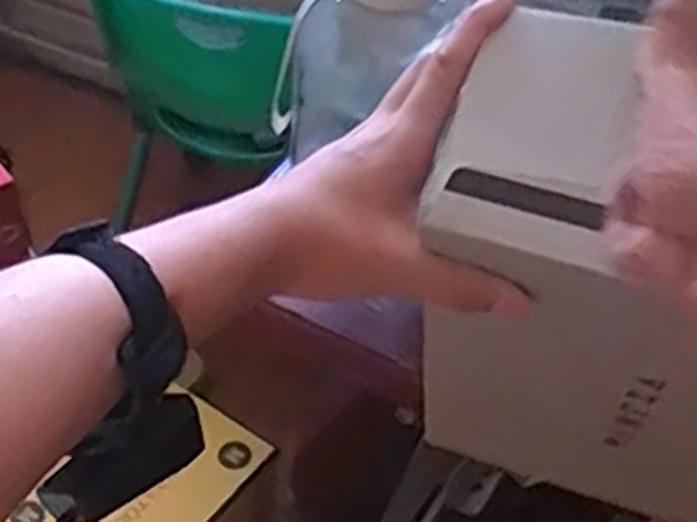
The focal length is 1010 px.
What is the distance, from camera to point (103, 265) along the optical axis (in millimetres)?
363

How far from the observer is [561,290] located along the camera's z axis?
673 mm

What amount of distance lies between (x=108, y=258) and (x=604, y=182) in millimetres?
199

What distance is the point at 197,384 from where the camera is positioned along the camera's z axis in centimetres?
127.3

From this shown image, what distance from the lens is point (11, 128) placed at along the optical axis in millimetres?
1894

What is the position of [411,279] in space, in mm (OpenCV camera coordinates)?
(26, 9, 450)

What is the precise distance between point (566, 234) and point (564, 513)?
2.357 ft

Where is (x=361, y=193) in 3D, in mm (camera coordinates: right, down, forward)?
(4, -29, 453)

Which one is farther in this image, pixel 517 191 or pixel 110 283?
pixel 517 191

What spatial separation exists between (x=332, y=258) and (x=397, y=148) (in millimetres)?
60

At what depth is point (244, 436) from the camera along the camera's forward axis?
1.151 m

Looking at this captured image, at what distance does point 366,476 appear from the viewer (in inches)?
45.25

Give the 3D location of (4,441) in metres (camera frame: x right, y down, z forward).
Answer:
(-0.110, 0.058, 0.308)

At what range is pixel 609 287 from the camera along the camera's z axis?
659 millimetres

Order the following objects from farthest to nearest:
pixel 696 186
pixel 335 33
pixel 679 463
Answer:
pixel 335 33 → pixel 679 463 → pixel 696 186

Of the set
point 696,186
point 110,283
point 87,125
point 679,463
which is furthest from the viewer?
point 87,125

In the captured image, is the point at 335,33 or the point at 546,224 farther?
the point at 335,33

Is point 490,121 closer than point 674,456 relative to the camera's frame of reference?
Yes

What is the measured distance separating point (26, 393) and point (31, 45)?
1.604 m

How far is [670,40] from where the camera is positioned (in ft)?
1.463

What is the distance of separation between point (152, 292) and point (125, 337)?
2.2cm

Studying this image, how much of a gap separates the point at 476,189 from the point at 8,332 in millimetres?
211

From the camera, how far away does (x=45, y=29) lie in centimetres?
176.5
